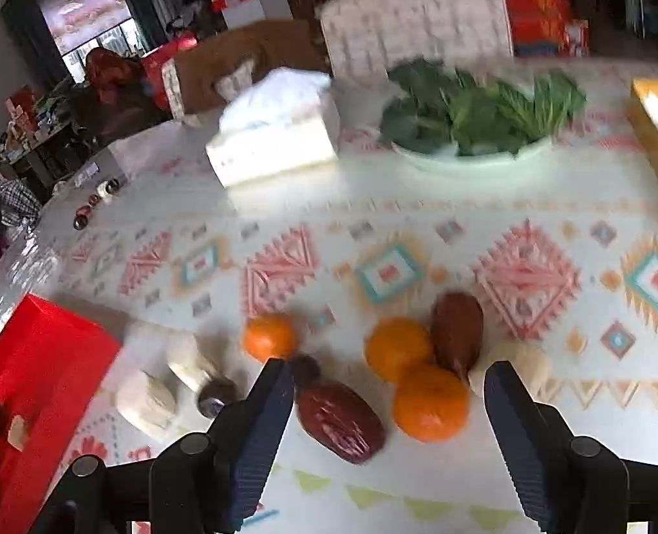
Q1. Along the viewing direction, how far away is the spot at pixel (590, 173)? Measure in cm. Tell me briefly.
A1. Measured from the camera, the spot at pixel (590, 173) is 26.9 centimeters away.

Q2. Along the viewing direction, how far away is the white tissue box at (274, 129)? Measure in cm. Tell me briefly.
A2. Measured from the camera, the white tissue box at (274, 129) is 39.3 centimeters away.

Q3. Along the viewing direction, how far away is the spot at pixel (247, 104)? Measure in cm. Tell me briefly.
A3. Measured from the camera, the spot at pixel (247, 104) is 42.0 centimeters away.

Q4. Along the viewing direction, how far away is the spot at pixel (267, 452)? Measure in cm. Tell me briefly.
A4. Measured from the camera, the spot at pixel (267, 452) is 8.8 centimeters away.

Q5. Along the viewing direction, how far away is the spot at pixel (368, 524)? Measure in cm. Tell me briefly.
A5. Measured from the camera, the spot at pixel (368, 524) is 15.9 centimeters away.

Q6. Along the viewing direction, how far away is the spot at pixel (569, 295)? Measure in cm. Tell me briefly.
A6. Measured from the camera, the spot at pixel (569, 295) is 20.4 centimeters away.

